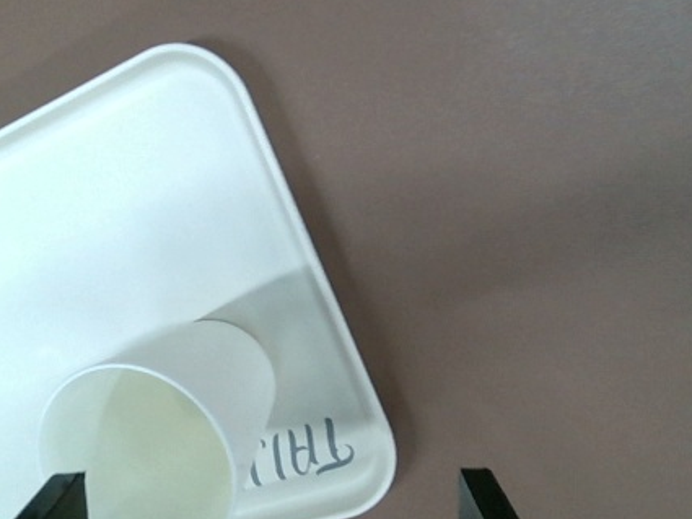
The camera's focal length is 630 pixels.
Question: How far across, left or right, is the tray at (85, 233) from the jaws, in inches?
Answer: 3.7 in to the left

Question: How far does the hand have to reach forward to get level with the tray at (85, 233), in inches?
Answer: 5.4 in

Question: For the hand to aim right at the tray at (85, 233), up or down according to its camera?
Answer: Up

